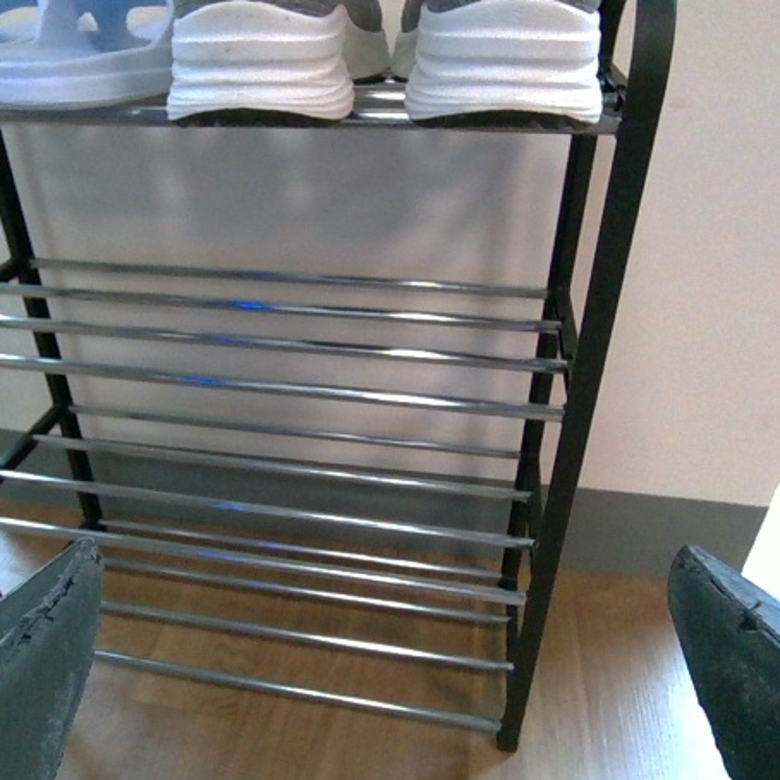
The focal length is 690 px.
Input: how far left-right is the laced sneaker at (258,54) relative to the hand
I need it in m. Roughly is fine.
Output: Left 0.04 metres.
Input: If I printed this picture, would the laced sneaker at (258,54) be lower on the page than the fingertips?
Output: No.
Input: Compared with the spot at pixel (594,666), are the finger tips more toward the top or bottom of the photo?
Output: Top.
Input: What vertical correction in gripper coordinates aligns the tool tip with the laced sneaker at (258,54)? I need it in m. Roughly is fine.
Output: Up 0.05 metres.
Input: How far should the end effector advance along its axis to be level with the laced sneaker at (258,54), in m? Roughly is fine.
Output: 0.29 metres.
